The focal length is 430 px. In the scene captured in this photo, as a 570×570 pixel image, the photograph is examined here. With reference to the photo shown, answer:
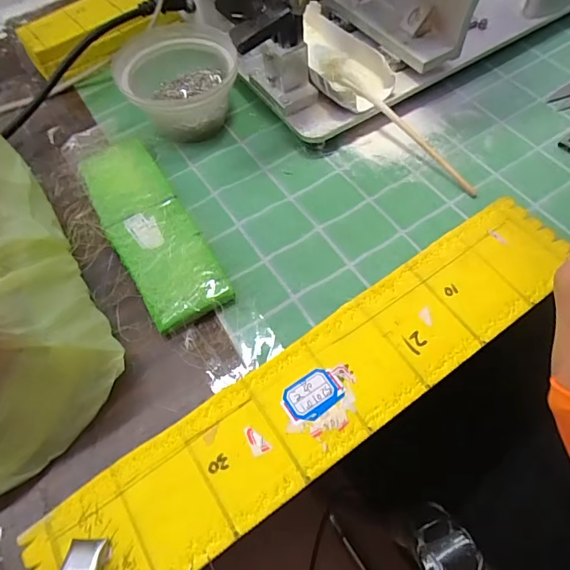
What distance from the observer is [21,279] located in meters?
0.227

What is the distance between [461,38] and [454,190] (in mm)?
122

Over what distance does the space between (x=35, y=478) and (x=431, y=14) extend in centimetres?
43.3

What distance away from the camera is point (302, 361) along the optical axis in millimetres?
246

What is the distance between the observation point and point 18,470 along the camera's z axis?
9.38 inches

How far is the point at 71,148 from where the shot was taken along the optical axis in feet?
1.179

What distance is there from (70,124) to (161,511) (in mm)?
358

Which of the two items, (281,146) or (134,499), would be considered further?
(281,146)

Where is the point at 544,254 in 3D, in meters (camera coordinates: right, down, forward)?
(0.163, -0.019, 0.270)

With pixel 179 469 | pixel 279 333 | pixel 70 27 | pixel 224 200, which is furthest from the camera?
pixel 70 27

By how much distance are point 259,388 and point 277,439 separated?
0.029m

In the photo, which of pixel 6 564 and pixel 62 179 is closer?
pixel 6 564

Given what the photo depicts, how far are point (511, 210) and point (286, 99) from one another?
0.194 metres

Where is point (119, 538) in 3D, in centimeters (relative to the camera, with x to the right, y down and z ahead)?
(-8.0, 12.3, 20.8)

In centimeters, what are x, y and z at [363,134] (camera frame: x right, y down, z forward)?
(6.7, -12.8, 36.4)

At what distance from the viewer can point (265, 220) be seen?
1.079ft

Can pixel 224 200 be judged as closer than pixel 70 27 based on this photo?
Yes

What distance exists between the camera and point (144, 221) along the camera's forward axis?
32.2 cm

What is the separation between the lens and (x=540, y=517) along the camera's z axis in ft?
1.001

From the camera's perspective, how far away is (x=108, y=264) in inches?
12.46

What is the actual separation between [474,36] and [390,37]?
0.090m

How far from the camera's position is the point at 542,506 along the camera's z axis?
1.012 ft

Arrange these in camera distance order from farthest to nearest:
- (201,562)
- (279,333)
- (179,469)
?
(279,333), (179,469), (201,562)
